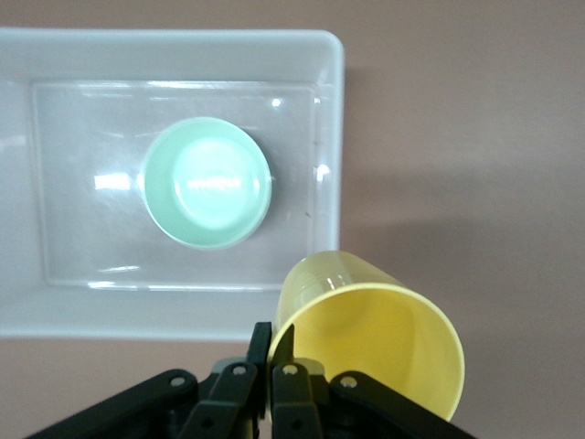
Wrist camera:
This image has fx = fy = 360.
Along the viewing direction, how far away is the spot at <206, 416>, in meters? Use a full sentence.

From the viewpoint of this photo, the spot at <206, 416> is 0.088 m away.

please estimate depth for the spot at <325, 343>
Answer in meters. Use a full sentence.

In this image, the depth of the spot at <325, 343> is roughly 0.210 m.

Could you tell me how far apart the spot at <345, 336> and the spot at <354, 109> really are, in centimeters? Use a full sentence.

The Euclidean distance from the spot at <345, 336> to the spot at <354, 109> measures 24.1 cm.

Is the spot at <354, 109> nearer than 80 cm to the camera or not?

yep

